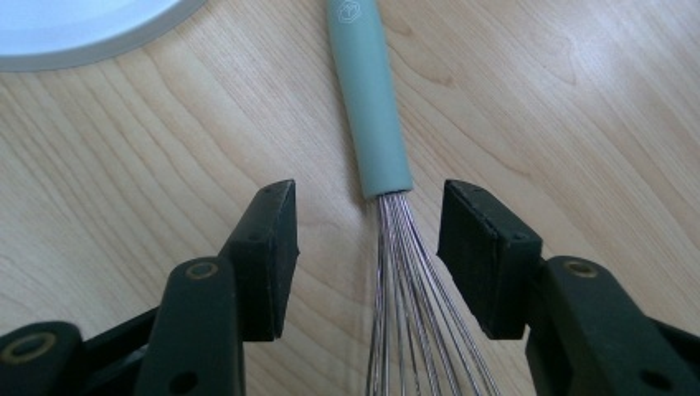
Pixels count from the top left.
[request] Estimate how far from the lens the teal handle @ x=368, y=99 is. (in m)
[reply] That's 0.155 m.
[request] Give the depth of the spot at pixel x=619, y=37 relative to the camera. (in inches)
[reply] Around 8.3 in.
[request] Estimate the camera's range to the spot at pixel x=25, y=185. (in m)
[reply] Looks like 0.148 m.
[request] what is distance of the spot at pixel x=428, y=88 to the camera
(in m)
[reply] Roughly 0.186 m.
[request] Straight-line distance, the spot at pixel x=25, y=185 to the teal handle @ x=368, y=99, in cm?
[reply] It's about 14.8 cm.
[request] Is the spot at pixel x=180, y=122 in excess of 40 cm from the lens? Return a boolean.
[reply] False
